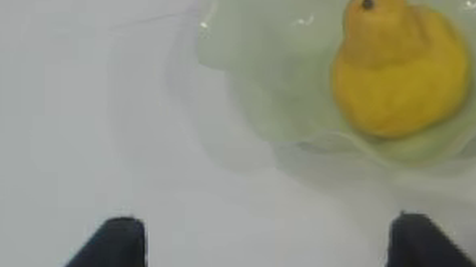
(1) How far is the pear from me, looking through this camera? A rough figure will do.
Solution: Roughly 40 centimeters from the viewpoint.
(2) How far is the plate from me, looking through this camera? A rough figure will do.
Solution: Roughly 48 centimeters from the viewpoint.
(3) How wide do my fingers need to spread to hold the pear? A rough figure will do.
Solution: Around 7 centimeters, I'd say.
